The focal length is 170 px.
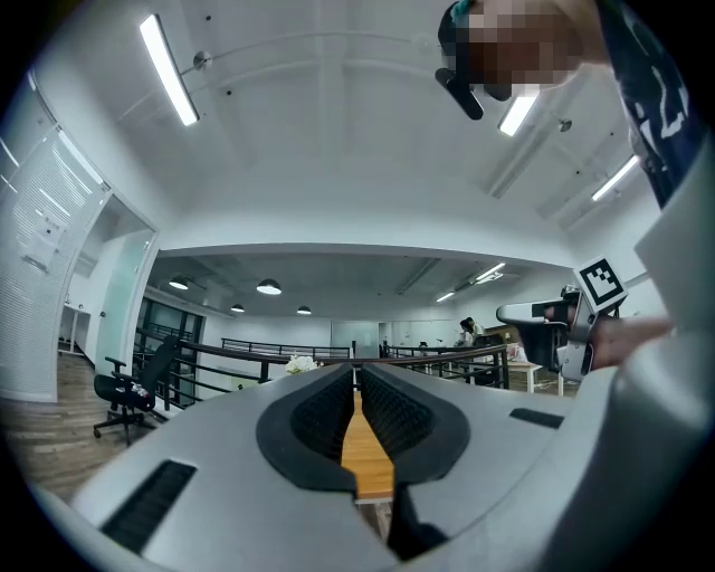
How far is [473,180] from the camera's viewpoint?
239.5 centimetres

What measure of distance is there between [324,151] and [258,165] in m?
1.104

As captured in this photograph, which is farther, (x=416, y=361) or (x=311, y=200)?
(x=311, y=200)

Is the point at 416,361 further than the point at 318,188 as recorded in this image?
No

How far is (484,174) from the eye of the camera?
7.367ft

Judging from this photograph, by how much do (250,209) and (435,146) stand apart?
9.183 ft

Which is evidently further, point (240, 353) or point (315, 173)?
point (315, 173)

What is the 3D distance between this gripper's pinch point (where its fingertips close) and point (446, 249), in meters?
2.037

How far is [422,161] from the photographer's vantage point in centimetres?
224.6

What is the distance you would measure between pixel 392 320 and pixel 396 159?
17.618ft

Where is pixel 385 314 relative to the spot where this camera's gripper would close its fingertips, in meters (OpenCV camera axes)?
(1.179, 1.136, 6.324)

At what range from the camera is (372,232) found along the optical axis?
1.823 m

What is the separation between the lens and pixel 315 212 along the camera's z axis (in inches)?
74.72

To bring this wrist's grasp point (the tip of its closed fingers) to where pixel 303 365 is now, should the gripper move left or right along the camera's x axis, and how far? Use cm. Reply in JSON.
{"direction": "left", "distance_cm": 24.8}

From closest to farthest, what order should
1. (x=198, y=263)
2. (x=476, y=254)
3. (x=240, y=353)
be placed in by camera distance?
(x=240, y=353)
(x=476, y=254)
(x=198, y=263)

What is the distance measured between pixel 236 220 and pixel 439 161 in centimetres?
312.3

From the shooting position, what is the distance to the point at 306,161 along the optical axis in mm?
2227

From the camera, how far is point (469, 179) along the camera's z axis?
2.392 meters

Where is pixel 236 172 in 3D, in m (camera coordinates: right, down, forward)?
(-1.971, -1.848, 2.153)

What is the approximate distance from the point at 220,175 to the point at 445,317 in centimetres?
810.5

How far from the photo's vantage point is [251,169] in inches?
85.49

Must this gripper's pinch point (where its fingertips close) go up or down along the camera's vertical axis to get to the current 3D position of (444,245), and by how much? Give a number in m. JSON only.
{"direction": "up", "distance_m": 0.508}

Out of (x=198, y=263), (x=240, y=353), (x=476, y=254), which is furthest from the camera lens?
(x=198, y=263)

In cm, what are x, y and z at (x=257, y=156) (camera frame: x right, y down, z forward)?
(-153.8, -200.2, 206.6)

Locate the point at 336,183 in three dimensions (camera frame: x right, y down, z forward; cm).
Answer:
(-25.1, -136.2, 209.1)

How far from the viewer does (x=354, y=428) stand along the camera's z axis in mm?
584

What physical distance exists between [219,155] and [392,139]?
2697 mm
